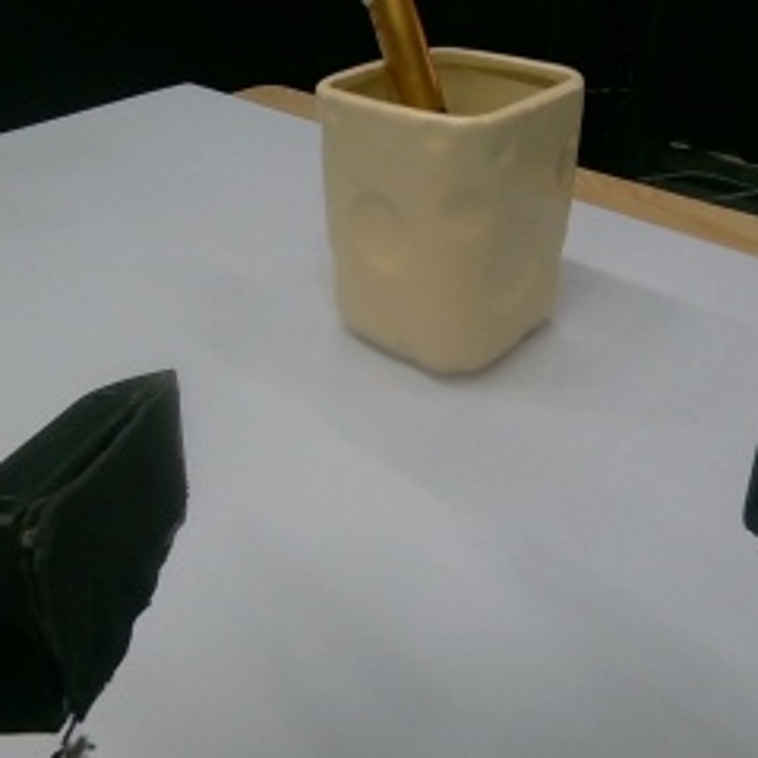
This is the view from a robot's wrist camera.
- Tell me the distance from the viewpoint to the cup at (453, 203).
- 24 cm
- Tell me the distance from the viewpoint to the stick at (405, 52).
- 27 cm
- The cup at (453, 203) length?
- 14 cm
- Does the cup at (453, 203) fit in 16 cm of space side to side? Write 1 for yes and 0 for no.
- 1
